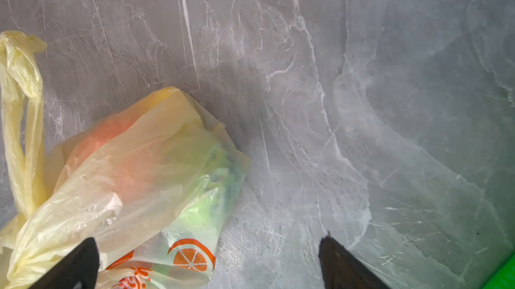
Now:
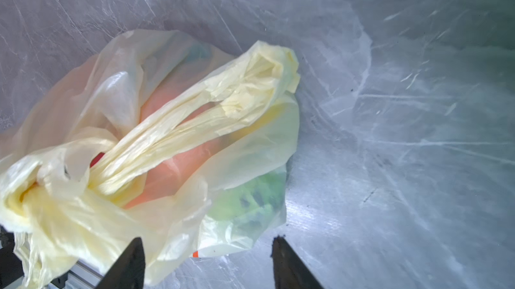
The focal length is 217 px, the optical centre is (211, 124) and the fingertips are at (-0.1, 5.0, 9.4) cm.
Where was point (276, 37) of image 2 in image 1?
[302, 173]
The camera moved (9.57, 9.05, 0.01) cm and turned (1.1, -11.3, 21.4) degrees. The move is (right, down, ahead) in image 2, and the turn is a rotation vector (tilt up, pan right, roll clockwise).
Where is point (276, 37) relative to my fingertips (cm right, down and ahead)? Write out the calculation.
In image 1: (302, 173)
Lens distortion: small, but non-square pixels can throw off triangulation
Estimated depth ≈ 22.1 cm
Right of the camera ≈ 6.7 cm
Down from the camera ≈ -8.3 cm
From the fingertips = (right, down, depth) - fingertips = (6.7, -8.3, 22.1) - (-0.1, 5.0, 9.4) = (6.8, -13.3, 12.7) cm
Would closing now pinch that exact spot? no
